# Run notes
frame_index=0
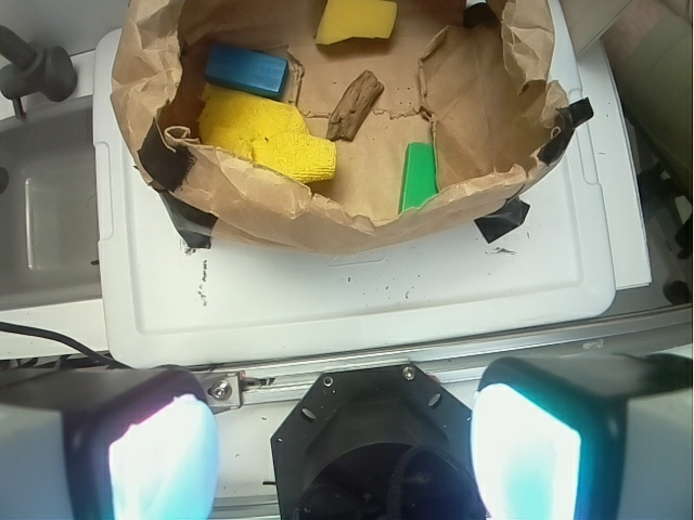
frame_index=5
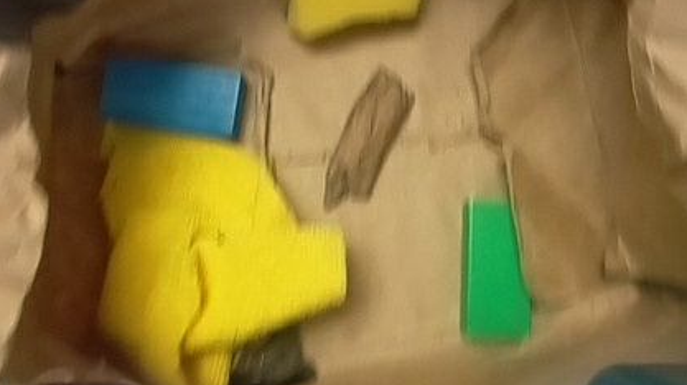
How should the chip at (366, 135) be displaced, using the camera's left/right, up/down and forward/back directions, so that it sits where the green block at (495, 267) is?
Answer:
2.3 in right / 2.4 in down / 0.3 in back
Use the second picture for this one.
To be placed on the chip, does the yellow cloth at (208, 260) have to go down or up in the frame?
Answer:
up
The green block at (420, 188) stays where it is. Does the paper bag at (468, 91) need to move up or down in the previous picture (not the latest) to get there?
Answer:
down
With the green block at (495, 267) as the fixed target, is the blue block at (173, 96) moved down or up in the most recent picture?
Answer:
down
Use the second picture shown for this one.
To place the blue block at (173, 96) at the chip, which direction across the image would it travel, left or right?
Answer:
right
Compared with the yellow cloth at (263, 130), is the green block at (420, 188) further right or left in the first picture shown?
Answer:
right
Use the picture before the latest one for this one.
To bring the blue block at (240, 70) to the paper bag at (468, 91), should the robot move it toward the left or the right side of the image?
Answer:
right
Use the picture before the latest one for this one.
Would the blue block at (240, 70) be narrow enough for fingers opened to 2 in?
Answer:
yes
